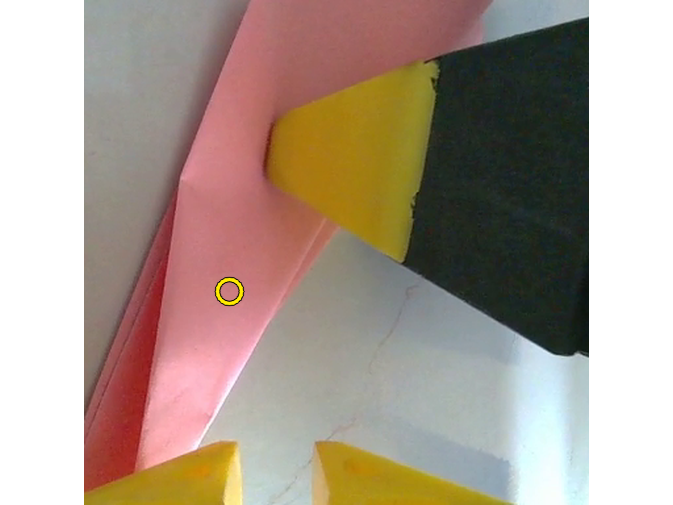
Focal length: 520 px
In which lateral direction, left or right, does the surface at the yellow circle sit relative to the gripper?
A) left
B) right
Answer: A
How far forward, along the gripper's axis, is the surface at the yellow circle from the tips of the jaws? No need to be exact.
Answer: 3 cm
